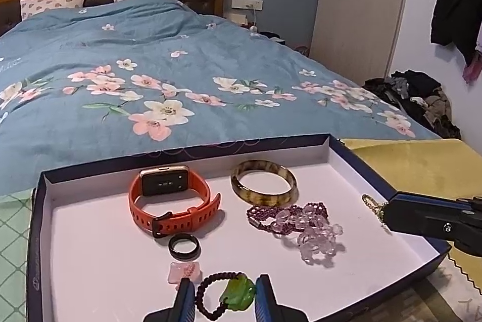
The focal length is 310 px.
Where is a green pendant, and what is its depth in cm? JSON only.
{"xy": [240, 290], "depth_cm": 12.2}
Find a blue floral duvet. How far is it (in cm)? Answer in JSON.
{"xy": [139, 75], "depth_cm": 73.8}
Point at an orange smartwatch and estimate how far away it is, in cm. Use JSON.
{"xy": [167, 180], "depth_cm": 26.0}
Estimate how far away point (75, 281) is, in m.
0.191
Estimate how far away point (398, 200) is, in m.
0.155
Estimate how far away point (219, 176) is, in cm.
29.7
